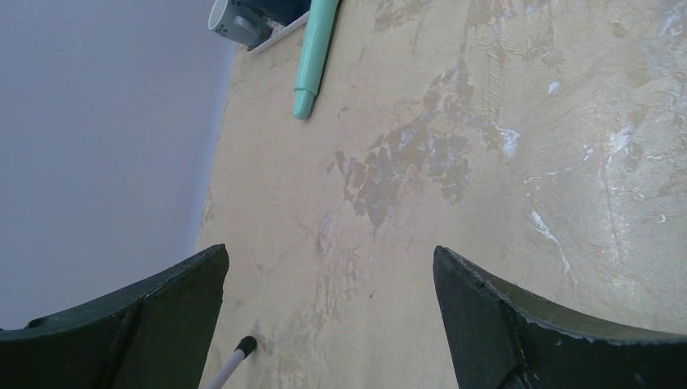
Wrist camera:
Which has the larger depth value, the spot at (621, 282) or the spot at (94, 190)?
The spot at (94, 190).

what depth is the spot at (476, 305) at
Approx. 3.9 inches.

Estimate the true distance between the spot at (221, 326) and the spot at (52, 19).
Approx. 21.5 inches.

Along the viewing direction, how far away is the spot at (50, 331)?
Approx. 2.5 inches.

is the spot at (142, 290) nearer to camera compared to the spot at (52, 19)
Yes.

